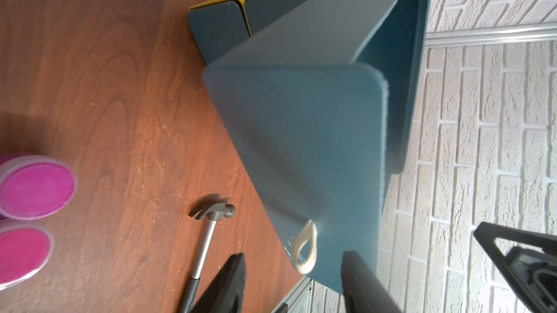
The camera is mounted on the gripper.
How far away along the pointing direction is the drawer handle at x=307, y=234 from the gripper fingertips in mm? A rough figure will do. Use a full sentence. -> The drawer handle at x=307, y=234 lies ahead of the gripper tips, along the gripper axis, by 17mm.
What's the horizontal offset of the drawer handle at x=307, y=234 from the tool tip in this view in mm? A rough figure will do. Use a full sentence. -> The left/right displacement of the drawer handle at x=307, y=234 relative to the tool tip is 6mm to the right.
